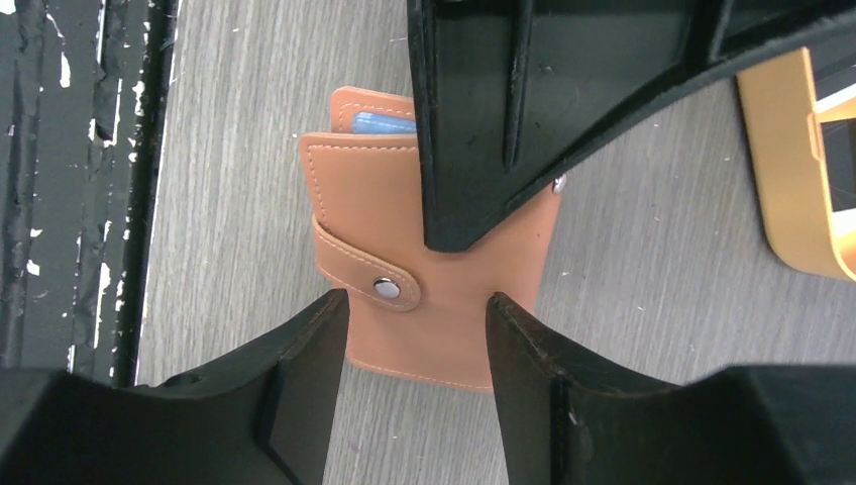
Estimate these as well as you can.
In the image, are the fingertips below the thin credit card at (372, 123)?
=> Yes.
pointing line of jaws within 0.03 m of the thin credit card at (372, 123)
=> No.
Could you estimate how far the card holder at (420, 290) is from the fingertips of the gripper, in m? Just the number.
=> 0.004
